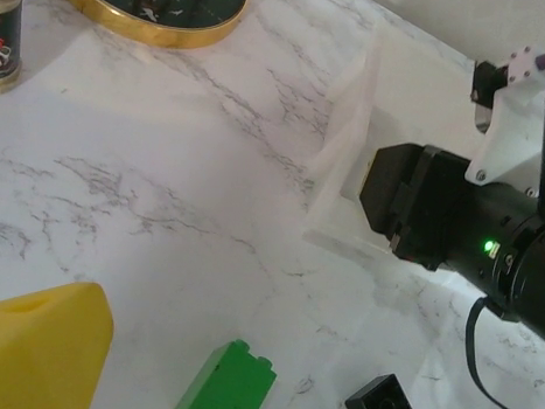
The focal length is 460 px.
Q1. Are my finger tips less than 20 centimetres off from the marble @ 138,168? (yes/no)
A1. No

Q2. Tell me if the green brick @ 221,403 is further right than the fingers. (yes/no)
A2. No

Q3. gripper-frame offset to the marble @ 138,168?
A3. Move the gripper 13.1 centimetres to the left, 7.3 centimetres down and 18.5 centimetres forward.

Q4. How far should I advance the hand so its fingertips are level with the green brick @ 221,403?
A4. 6.9 centimetres more.

